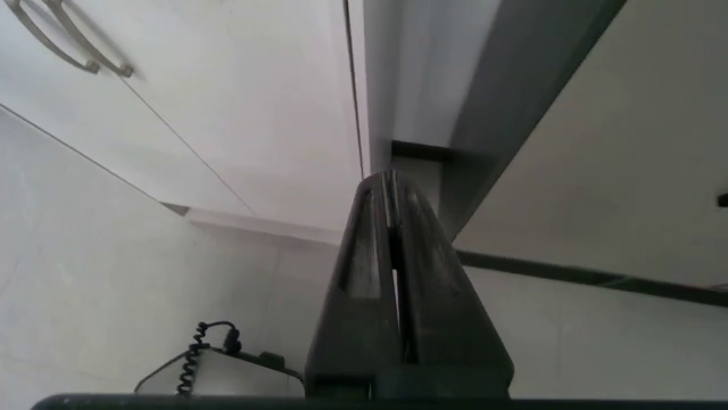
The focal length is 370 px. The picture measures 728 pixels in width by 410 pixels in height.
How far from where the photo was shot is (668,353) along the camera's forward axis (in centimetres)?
91.8

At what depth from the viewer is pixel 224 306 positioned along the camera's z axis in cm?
101.4

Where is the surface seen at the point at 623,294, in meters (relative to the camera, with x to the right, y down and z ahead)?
(0.685, 0.239, 0.962)

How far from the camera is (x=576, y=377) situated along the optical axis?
918 millimetres

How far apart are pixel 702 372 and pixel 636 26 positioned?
104.5 centimetres

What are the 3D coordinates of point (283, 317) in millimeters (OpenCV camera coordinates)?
(-210, 306, 996)

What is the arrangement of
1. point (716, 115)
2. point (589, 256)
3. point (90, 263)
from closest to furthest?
point (716, 115), point (589, 256), point (90, 263)

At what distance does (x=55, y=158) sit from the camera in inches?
46.31

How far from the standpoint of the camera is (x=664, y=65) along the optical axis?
0.992 ft

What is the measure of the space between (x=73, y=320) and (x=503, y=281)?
1.191m

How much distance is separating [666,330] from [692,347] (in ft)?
0.217

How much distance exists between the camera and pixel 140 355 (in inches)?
39.07

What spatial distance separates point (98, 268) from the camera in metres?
1.065

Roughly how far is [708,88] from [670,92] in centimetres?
2.6

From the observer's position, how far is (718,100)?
331 mm

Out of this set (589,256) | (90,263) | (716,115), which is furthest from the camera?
(90,263)

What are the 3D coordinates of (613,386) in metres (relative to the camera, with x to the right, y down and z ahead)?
(0.622, 0.454, 0.908)

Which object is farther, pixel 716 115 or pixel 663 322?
pixel 663 322

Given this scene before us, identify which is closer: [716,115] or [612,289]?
[716,115]

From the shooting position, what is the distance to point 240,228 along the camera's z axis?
42.00 inches

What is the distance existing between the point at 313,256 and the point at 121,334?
22.31 inches

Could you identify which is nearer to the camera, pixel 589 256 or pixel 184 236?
pixel 589 256

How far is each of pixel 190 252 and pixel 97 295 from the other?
11.28 inches
